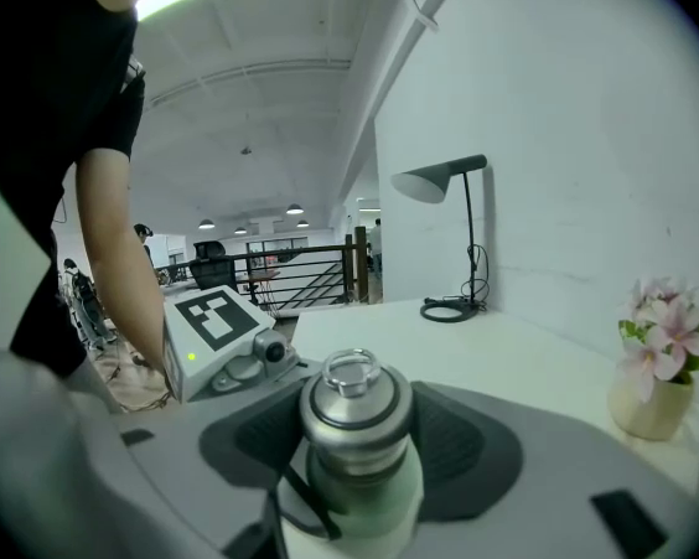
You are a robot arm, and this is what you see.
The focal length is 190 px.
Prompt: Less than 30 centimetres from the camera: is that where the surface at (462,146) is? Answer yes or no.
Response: No

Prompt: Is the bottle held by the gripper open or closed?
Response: Closed

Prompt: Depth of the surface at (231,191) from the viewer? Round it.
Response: Seen from the camera, the surface at (231,191) lies at a depth of 452 centimetres.

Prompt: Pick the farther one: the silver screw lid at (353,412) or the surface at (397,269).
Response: Measured from the camera, the farther of the silver screw lid at (353,412) and the surface at (397,269) is the surface at (397,269).

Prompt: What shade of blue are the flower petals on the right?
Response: They're not blue; they're pink

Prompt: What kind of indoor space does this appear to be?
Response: An office or workspace

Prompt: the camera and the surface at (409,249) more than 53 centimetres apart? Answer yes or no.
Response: Yes

